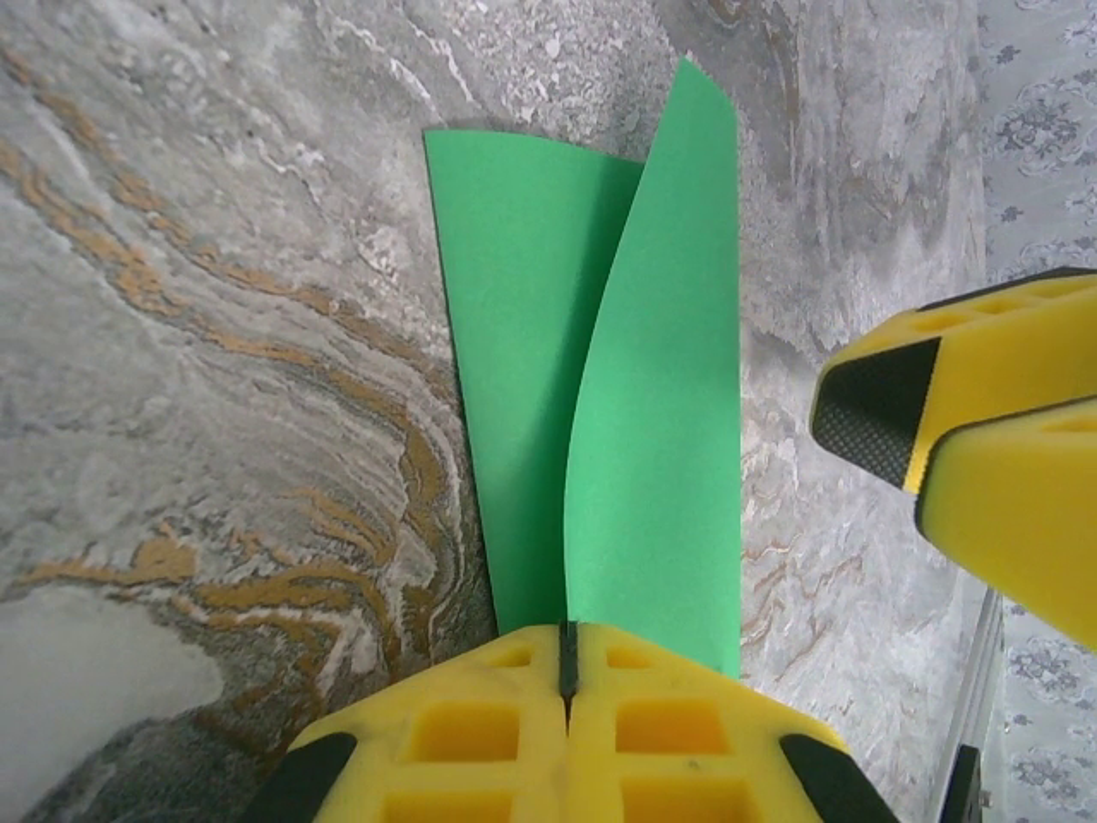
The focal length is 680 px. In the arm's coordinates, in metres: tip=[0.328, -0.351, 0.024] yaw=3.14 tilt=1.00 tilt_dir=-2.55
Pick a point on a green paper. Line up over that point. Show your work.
Green paper: pixel (653, 458)
Where the gripper would land: (515, 652)
Gap right in the image ≈ 0.020 m
Gap up in the image ≈ 0.028 m
Image right, in the arm's axes = (cos(yaw), sin(yaw)) = (cos(3.14), sin(3.14)) = (-1.000, 0.002)
Image up, in the arm's axes = (-sin(yaw), cos(yaw)) = (-0.002, -1.000)
Move = gap right × image right + gap up × image up = 0.020 × (-1.000, 0.002) + 0.028 × (-0.002, -1.000) = (-0.020, -0.028) m
New position = tip + move = (0.328, -0.351) + (-0.020, -0.028) = (0.308, -0.379) m
Distance to move = √((-0.020)² + (-0.028)²) = 0.034 m
Lined up already (within 0.02 m)? 0.034 ≥ 0.02, so no
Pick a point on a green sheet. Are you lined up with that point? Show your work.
Green sheet: pixel (532, 210)
Where the gripper would land: (515, 652)
Gap right in the image ≈ -0.003 m
Gap up in the image ≈ 0.064 m
Image right, in the arm's axes = (cos(yaw), sin(yaw)) = (cos(3.14), sin(3.14)) = (-1.000, 0.002)
Image up, in the arm's axes = (-sin(yaw), cos(yaw)) = (-0.002, -1.000)
Move = gap right × image right + gap up × image up = -0.003 × (-1.000, 0.002) + 0.064 × (-0.002, -1.000) = (0.003, -0.064) m
New position = tip + move = (0.328, -0.351) + (0.003, -0.064) = (0.331, -0.415) m
Distance to move = √(0.003² + (-0.064)²) = 0.064 m
Lined up (within 0.02 m)? 0.064 ≥ 0.02, so no
